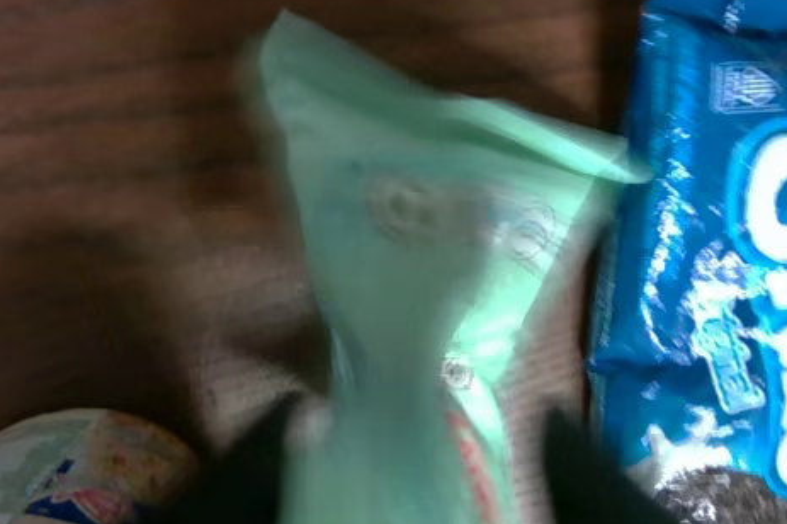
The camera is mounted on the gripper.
Would a person facing the camera need to reach to their right to get the blue Oreo pack? Answer in JSON.

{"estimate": "no"}

To tap the blue Oreo pack on the edge farthest from the gripper, which edge should the gripper aim for, left or right as seen by the camera? Answer in JSON.

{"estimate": "right"}

